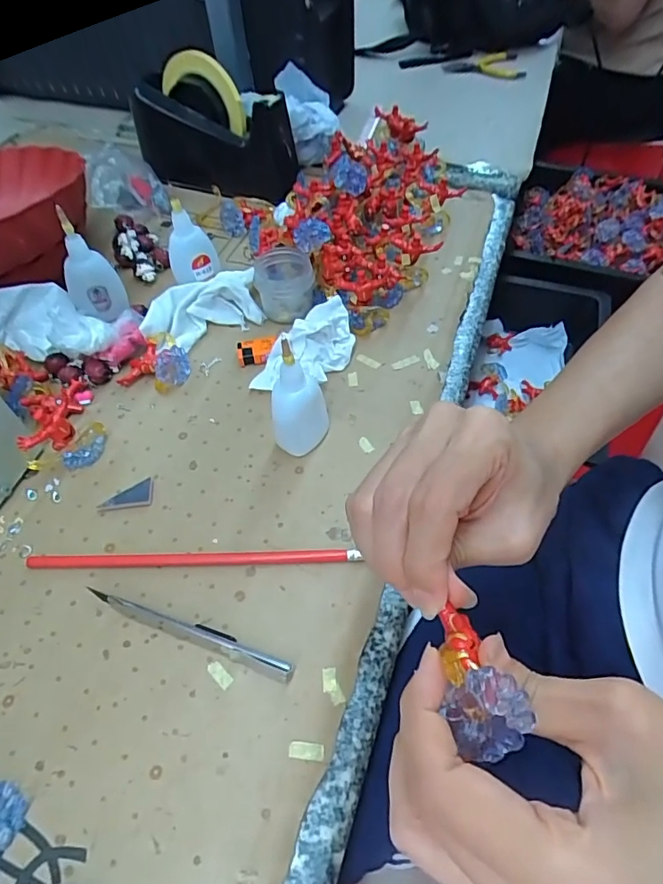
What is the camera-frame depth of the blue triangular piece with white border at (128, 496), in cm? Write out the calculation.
Opposite edges: (99, 510), (153, 481)
Real size parallel to the image plane ~ 4.5 cm
Size in pixels = sqrt((153 - 99)**2 + (510 - 481)**2) = 61 px
Focal length ~ 500 px
Distance = focal length * real size / size in pixels = 500 * 4.5 / 61 = 36.9 cm
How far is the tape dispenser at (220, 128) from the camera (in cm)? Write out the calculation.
Opposite edges: (134, 126), (291, 126)
Real size parallel to the image plane ~ 17.9 cm
Size in pixels = 291 - 134 = 157 px
Distance = focal length * real size / size in pixels = 500 * 17.9 / 157 = 57.0 cm
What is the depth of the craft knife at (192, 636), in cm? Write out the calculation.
Opposite edges: (87, 589), (292, 673)
Real size parallel to the image plane ~ 13.4 cm
Size in pixels = sqrt((292 - 87)**2 + (673 - 589)**2) = 222 px
Distance = focal length * real size / size in pixels = 500 * 13.4 / 222 = 30.2 cm
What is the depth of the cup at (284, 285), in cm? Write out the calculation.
Opposite edges: (284, 247), (284, 324)
Real size parallel to the image plane ~ 7.1 cm
Size in pixels = 324 - 247 = 77 px
Distance = focal length * real size / size in pixels = 500 * 7.1 / 77 = 46.1 cm
